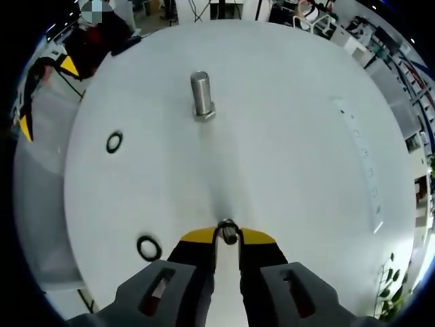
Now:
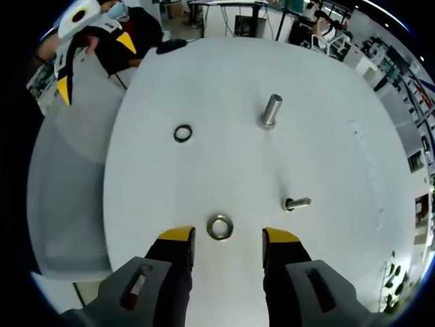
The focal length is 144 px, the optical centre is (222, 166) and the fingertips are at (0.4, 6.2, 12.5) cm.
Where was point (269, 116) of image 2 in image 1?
[202, 102]
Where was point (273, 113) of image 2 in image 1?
[204, 97]
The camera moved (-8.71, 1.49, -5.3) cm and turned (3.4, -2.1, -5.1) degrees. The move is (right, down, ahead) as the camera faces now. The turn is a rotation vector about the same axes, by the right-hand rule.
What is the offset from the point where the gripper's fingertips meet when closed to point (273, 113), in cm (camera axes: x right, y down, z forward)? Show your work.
In image 1: (204, 97)
Lens distortion: too large to triangulate
Depth by eye ≈ 20.3 cm
Right of the camera ≈ 7.8 cm
Down from the camera ≈ -8.2 cm
Offset = (right, down, depth) - fingertips = (7.8, -8.2, 20.3) - (0.4, 6.2, 12.5) = (7.4, -14.4, 7.8) cm
Would closing now pinch that exact spot? no
